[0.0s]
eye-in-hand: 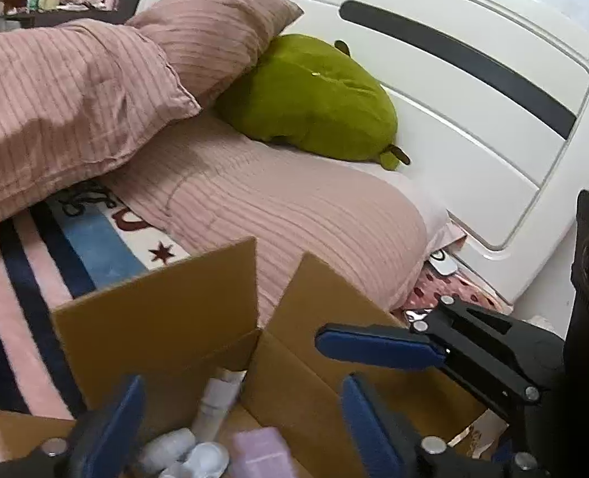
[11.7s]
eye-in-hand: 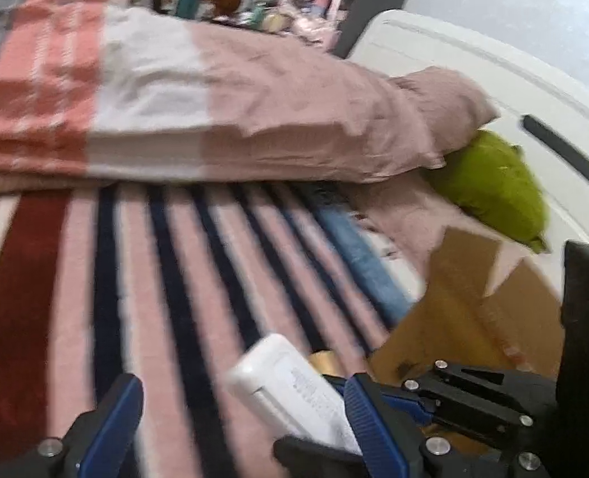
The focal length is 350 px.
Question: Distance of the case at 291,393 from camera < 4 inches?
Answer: nope

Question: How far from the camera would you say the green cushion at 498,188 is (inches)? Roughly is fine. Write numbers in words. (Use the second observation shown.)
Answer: twenty-six inches

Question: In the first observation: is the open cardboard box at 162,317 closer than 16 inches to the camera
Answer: yep

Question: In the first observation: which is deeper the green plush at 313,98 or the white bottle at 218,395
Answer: the green plush

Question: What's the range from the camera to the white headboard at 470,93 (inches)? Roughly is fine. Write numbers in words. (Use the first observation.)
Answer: twenty-one inches

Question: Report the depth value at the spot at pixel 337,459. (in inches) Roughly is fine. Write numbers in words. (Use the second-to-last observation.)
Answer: nine inches

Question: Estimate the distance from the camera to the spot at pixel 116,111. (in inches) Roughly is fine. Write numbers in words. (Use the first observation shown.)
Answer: fifteen inches

